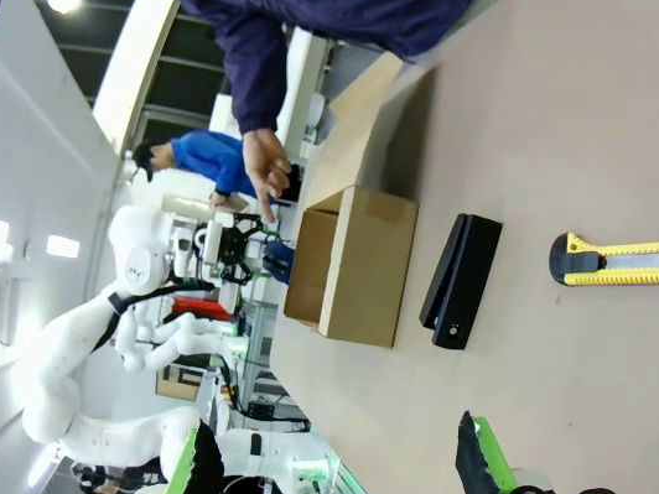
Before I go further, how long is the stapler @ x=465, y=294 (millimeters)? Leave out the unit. 122
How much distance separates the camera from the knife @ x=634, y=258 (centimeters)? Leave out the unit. 23.2
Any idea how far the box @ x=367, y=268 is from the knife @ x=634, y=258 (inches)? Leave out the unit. 12.8
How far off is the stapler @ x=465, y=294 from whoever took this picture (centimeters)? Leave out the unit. 39.0
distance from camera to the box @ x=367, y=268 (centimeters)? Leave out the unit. 52.3
